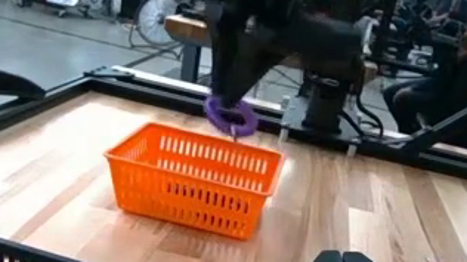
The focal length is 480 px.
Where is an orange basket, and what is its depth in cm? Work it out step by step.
Pixel: (194, 179)
Endpoints: (108, 159), (266, 197)
Apparent size = sqrt((266 - 108)**2 + (197 - 159)**2) = 163 px
Actual size ~ 14.2 cm
Distance = focal length * actual size / apparent size = 480 * 14.2 / 163 = 41.8 cm
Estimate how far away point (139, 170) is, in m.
0.420
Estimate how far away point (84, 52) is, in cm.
365.4
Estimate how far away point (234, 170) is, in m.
0.525
